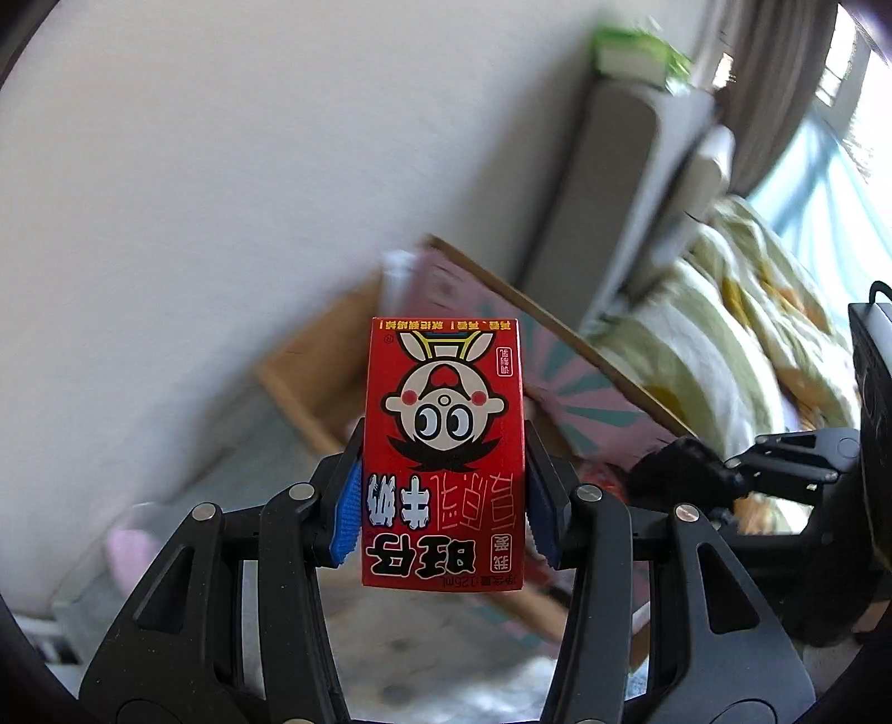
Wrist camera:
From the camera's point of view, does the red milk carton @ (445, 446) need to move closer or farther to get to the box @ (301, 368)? farther
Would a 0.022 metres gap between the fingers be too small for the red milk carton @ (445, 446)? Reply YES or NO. YES
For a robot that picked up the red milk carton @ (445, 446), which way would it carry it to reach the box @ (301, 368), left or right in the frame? left
